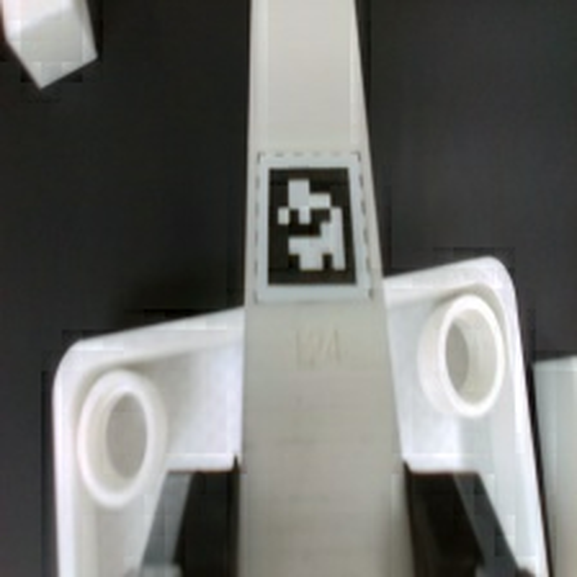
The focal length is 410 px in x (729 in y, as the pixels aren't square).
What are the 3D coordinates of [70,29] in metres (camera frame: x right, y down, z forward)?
(-0.109, -0.071, 0.201)

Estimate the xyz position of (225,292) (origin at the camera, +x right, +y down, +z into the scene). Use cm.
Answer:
(-3.6, 0.2, 21.5)

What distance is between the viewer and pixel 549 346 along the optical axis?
0.750 ft

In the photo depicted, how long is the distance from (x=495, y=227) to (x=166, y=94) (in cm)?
18.9

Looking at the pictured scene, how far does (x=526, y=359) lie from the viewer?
0.227 meters

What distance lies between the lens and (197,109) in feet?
0.730

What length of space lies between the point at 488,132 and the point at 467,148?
1.4 centimetres

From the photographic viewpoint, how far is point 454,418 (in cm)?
21.8

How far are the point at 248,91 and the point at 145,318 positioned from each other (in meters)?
0.088

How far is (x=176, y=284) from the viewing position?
0.698 feet

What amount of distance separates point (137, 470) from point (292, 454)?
146 mm

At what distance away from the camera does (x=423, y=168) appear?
232 mm

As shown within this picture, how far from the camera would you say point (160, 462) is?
19.5 centimetres

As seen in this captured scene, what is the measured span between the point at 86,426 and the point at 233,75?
0.409 feet

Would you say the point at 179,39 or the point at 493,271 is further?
the point at 179,39

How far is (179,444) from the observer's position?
0.667 ft

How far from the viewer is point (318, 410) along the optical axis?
0.275 feet

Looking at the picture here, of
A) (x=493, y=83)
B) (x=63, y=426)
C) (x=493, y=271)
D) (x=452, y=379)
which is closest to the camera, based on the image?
(x=63, y=426)

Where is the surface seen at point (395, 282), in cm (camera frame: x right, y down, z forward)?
(4.9, -0.1, 19.3)

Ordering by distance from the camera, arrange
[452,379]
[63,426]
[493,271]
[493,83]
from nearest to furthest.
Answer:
1. [63,426]
2. [493,271]
3. [452,379]
4. [493,83]

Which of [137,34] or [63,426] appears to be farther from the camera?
[137,34]

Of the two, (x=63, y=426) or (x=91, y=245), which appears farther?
(x=91, y=245)

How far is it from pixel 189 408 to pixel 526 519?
6.69 inches
